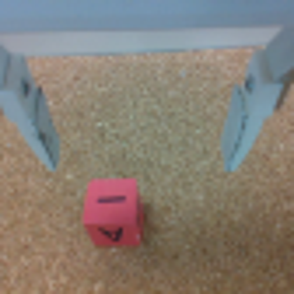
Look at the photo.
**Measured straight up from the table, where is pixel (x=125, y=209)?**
About 3cm.

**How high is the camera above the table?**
About 25cm.

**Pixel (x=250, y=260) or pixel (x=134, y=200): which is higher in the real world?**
Pixel (x=134, y=200).

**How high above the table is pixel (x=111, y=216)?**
About 3cm.

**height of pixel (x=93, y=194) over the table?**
About 4cm.

